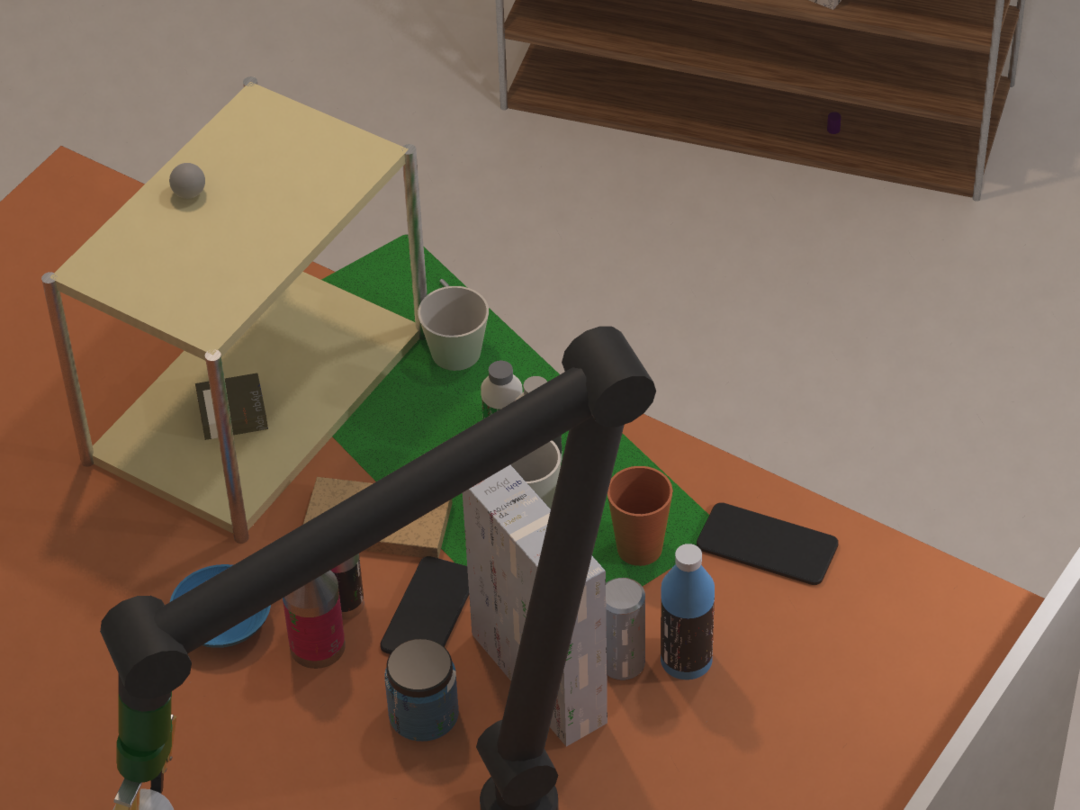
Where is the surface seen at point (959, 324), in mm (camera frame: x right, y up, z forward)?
(667, 128, 4685)

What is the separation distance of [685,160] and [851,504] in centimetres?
79.0

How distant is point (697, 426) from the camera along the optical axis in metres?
4.554

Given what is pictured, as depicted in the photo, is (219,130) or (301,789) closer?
(301,789)

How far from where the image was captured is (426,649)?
3363 millimetres

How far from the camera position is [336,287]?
386.6 cm

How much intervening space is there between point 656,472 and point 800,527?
20.2 centimetres

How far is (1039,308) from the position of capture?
470.4 cm

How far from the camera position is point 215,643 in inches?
136.18

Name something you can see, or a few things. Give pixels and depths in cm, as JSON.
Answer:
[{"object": "cup", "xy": [454, 326], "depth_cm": 381.3}]

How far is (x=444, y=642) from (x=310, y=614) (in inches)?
7.09

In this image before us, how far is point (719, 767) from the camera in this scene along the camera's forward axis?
336.5 cm

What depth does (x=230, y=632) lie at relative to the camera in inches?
138.04

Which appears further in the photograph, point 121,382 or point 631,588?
point 121,382

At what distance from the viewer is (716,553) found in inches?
140.39

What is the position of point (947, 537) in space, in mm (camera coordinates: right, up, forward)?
(607, -198, 4395)

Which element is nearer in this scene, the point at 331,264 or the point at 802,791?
the point at 802,791

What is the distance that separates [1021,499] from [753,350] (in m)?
0.499
